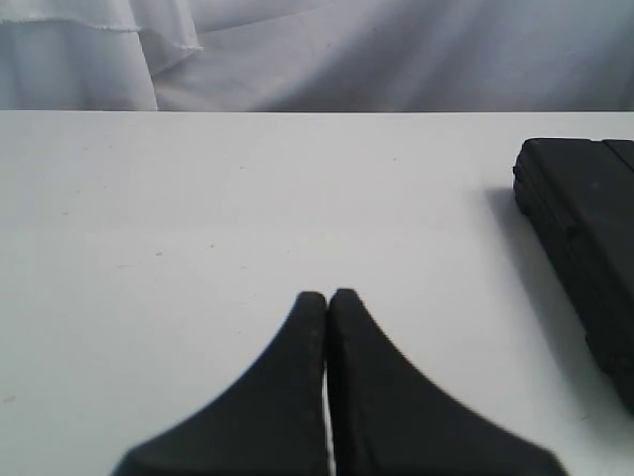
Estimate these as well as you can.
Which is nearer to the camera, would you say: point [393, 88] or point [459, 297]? point [459, 297]
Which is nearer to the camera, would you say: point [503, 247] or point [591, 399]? point [591, 399]
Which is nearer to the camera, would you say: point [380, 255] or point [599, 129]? point [380, 255]
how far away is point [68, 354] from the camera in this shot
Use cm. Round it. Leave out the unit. 35
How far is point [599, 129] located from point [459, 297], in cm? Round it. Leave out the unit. 36
